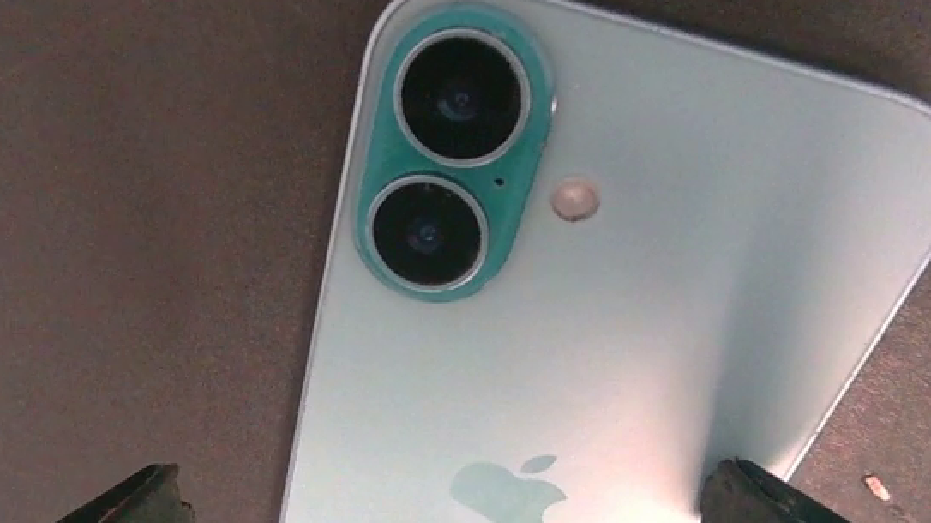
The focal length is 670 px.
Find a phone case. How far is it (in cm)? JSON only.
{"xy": [508, 446], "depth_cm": 10.0}
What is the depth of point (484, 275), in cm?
8.9
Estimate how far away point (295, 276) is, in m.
0.104
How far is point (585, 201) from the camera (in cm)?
8.2
